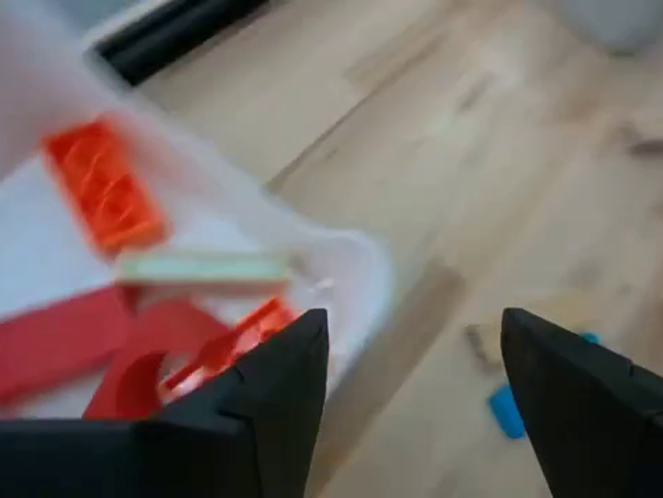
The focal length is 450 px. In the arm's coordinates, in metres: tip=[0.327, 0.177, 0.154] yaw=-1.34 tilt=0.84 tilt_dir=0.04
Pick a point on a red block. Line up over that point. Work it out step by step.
Red block: pixel (29, 352)
Where the gripper would land: (340, 409)
Gap right in the image ≈ -0.131 m
Gap up in the image ≈ 0.012 m
Image right, in the arm's axes = (cos(yaw), sin(yaw)) = (cos(-1.34), sin(-1.34)) = (0.229, -0.973)
Image up, in the arm's axes = (-sin(yaw), cos(yaw)) = (0.973, 0.229)
Move = gap right · image right + gap up · image up = -0.131 · (0.229, -0.973) + 0.012 · (0.973, 0.229) = (-0.018, 0.130) m
Goal = tip + move = (0.327, 0.177) + (-0.018, 0.130) = (0.309, 0.307) m
Distance to move = √((-0.018)² + 0.130²) = 0.131 m
Lined up before moving (within 0.02 m)? 0.131 ≥ 0.02, so no
